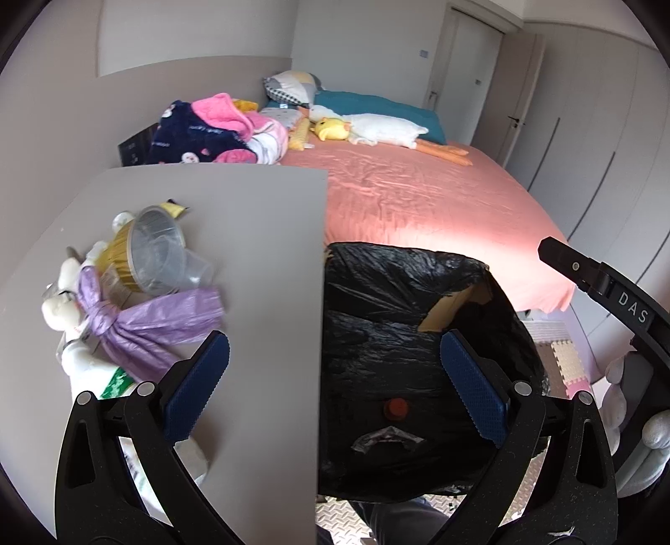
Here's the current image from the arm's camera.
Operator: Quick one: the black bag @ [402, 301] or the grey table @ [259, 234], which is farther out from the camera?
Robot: Looks like the black bag.
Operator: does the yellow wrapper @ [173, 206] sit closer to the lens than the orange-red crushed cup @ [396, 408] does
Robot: yep
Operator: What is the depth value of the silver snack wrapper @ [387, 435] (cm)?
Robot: Looks like 37.4 centimeters.
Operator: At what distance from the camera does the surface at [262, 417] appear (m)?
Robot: It's about 0.151 meters away.
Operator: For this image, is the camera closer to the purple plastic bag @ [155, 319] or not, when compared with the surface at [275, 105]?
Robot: yep
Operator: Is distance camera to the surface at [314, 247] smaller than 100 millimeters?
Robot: nope
